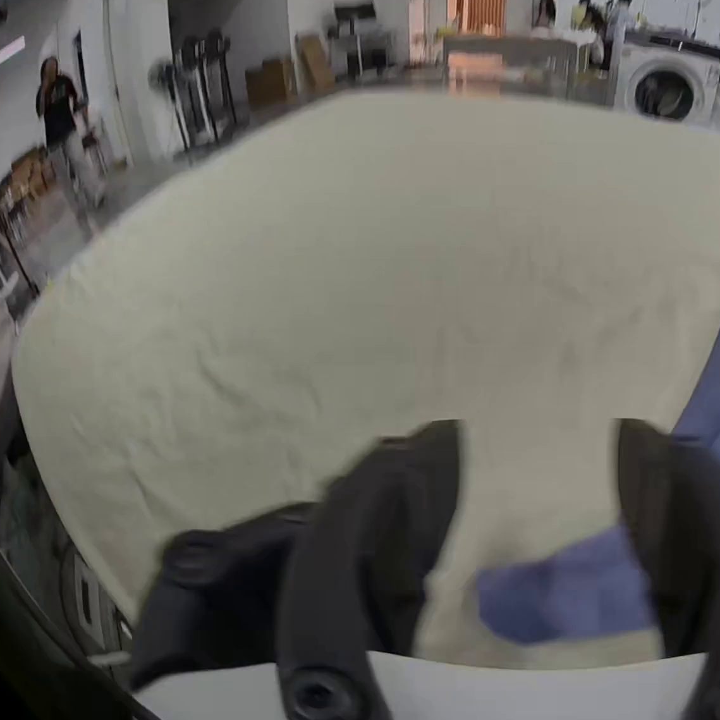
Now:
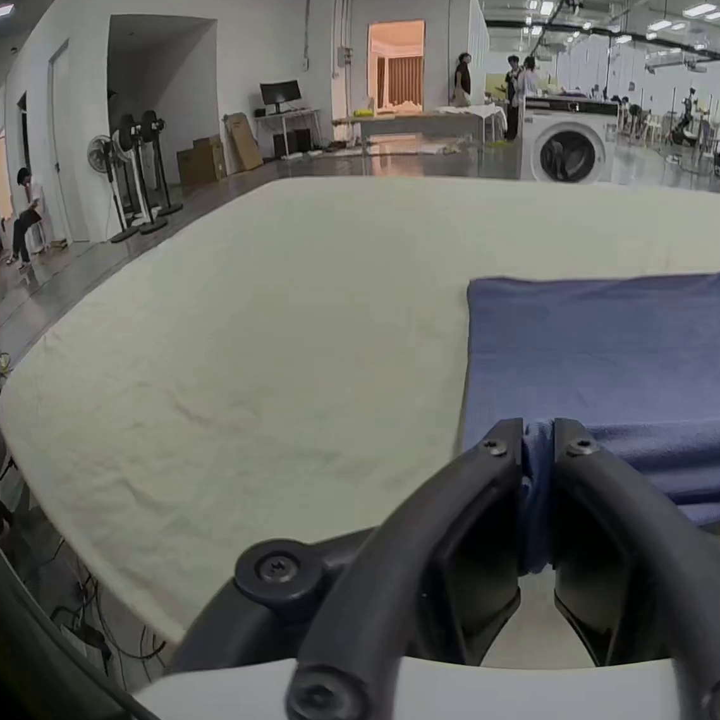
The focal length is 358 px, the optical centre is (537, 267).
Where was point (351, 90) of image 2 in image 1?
[430, 12]
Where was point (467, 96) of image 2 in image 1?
[552, 24]
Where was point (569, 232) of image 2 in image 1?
[700, 181]
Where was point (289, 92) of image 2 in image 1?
[364, 13]
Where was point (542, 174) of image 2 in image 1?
[635, 111]
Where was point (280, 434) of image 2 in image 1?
[349, 434]
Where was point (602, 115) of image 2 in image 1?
[706, 57]
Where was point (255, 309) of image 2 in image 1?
[319, 239]
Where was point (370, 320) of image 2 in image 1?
[476, 267]
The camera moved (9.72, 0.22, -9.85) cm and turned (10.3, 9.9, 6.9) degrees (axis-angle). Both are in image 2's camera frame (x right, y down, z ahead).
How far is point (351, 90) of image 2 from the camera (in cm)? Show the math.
Match in image 1: (430, 12)
Lens distortion: too large to triangulate
Depth: about 585.2 cm
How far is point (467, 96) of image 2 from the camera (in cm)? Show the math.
Match in image 1: (552, 24)
Lens distortion: too large to triangulate
Depth: about 597.4 cm
